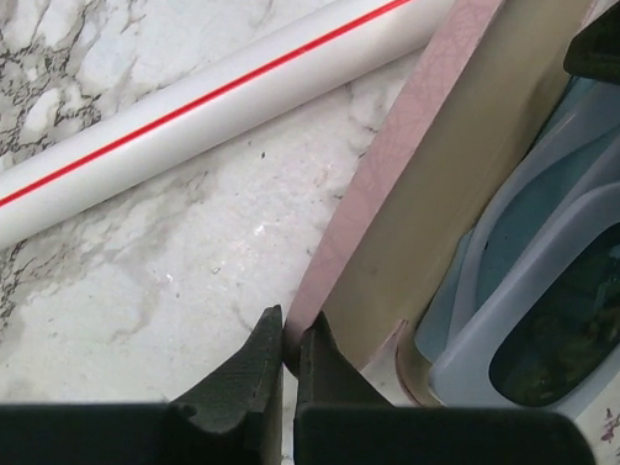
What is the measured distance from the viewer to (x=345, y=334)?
0.150 m

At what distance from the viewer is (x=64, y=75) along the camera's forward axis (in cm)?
19.6

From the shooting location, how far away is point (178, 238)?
199 mm

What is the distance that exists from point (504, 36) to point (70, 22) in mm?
164

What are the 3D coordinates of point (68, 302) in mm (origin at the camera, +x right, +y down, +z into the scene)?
(-104, 31, 208)

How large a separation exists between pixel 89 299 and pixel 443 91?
0.551 feet

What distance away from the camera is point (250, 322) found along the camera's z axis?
200mm

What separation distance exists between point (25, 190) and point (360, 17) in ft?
0.424

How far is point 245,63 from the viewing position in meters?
0.161

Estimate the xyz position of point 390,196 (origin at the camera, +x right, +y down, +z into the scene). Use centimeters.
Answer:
(2.0, -0.9, 12.1)

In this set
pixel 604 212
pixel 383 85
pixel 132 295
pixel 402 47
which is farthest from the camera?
pixel 132 295

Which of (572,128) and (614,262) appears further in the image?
(572,128)

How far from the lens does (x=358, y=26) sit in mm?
154

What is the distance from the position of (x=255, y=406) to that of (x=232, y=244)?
0.126m

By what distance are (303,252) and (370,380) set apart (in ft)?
0.197

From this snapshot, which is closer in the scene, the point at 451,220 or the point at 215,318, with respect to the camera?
the point at 451,220

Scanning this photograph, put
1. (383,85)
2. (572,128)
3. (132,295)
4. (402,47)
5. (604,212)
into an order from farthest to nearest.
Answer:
(132,295) > (383,85) > (402,47) > (572,128) > (604,212)

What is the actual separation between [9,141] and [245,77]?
0.367 feet

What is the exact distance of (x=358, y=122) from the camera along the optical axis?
186mm

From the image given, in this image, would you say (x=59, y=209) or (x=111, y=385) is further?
(x=111, y=385)

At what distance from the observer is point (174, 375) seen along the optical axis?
20.7 centimetres

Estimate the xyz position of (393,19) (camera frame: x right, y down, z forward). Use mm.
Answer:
(26, -67, 154)

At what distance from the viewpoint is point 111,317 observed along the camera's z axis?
0.679 ft
